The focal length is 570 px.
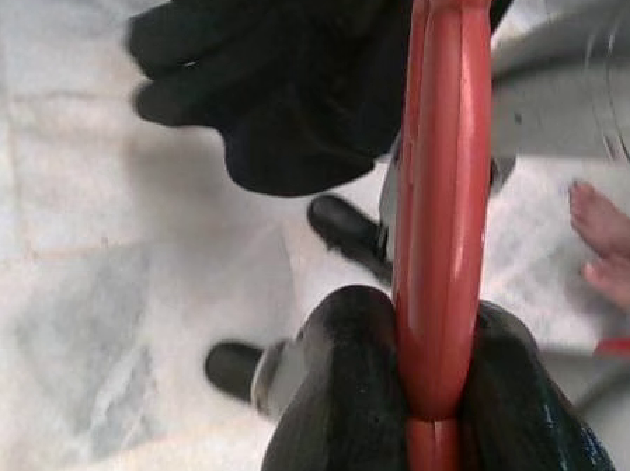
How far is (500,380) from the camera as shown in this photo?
6.8cm

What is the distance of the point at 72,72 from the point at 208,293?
33.8 cm

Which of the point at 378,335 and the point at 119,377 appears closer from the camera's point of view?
the point at 378,335

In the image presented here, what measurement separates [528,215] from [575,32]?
27.60 inches

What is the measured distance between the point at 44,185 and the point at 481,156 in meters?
0.749

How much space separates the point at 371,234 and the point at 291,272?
12.1cm

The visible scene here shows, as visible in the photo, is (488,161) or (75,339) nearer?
(488,161)

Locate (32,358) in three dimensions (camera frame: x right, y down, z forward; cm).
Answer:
(-32.1, 14.1, 67.6)

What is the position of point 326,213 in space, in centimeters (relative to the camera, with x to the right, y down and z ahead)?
(1.7, -2.9, 80.0)

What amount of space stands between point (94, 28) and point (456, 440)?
0.854m

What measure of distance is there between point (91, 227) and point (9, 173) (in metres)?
0.114

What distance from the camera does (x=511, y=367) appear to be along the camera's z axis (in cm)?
6.9

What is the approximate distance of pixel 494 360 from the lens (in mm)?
71

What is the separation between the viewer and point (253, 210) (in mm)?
798

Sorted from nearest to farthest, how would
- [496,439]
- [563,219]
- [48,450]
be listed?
[496,439] → [48,450] → [563,219]

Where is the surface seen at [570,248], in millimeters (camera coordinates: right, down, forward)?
(448, 24, 974)

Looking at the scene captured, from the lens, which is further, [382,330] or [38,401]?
[38,401]

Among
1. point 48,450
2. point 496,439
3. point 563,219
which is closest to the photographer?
point 496,439

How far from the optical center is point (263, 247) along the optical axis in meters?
0.789

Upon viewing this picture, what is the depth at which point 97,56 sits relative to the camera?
2.609 feet

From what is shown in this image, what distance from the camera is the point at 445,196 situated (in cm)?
6.9

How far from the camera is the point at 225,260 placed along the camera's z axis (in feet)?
2.521

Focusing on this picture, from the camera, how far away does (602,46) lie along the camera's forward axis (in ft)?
0.939
